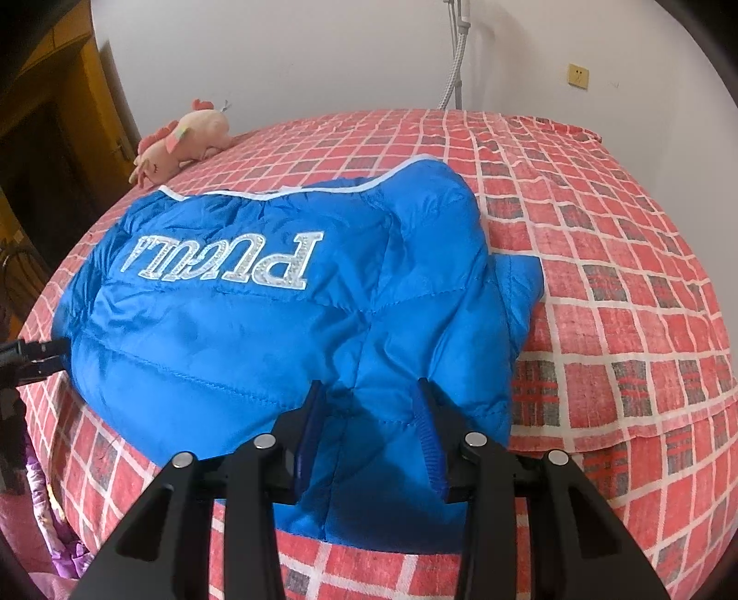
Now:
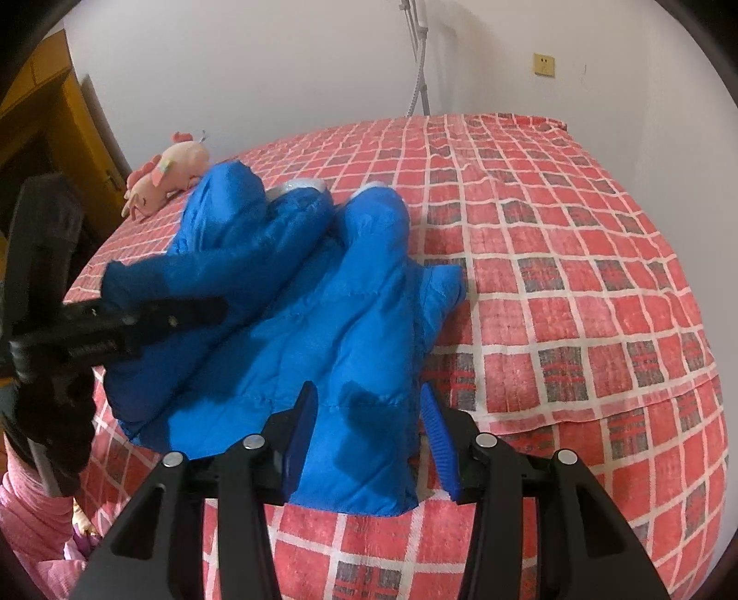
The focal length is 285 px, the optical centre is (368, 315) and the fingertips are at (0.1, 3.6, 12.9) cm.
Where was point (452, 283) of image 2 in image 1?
[535, 276]
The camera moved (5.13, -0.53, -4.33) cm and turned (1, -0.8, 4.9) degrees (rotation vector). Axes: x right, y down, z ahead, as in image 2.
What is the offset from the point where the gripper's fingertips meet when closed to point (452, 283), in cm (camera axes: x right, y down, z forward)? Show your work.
Same point in image 1: (535, 276)
Lens distortion: too large to triangulate
Depth ≈ 20.3 cm
Right of the camera ≈ 6.2 cm
Down from the camera ≈ -2.4 cm
Offset = (right, down, depth) - fingertips = (6.2, -2.4, 20.3) - (0.1, 3.6, 12.9) = (6.1, -6.0, 7.4) cm
Between the fingers? no
